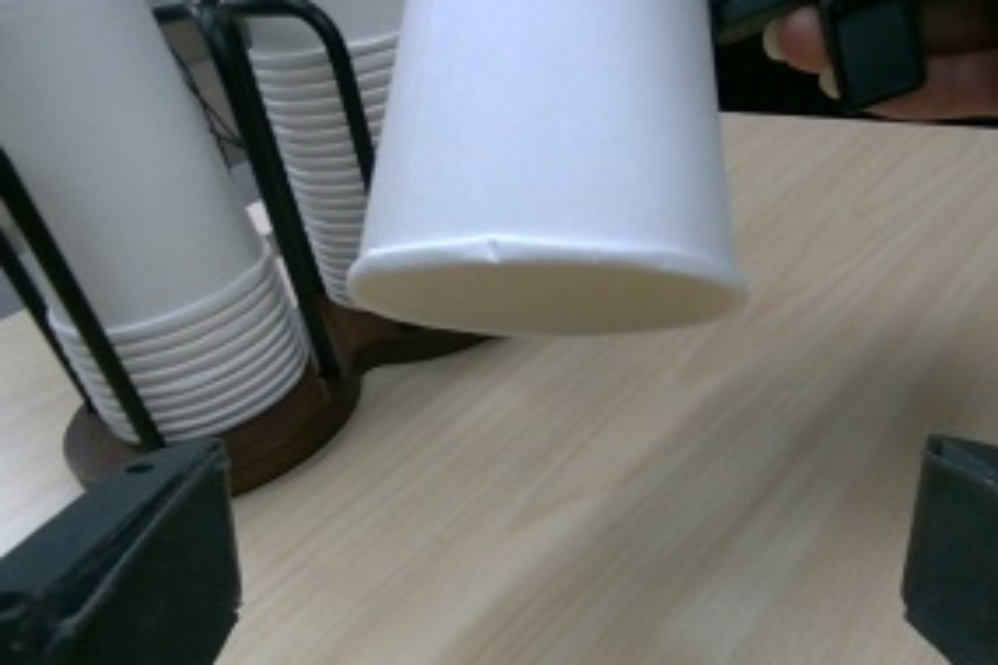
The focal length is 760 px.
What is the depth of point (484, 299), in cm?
14.5
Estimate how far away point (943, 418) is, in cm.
22.5
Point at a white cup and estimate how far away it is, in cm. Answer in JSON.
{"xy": [551, 229], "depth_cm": 12.2}
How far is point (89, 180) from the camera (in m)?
0.21
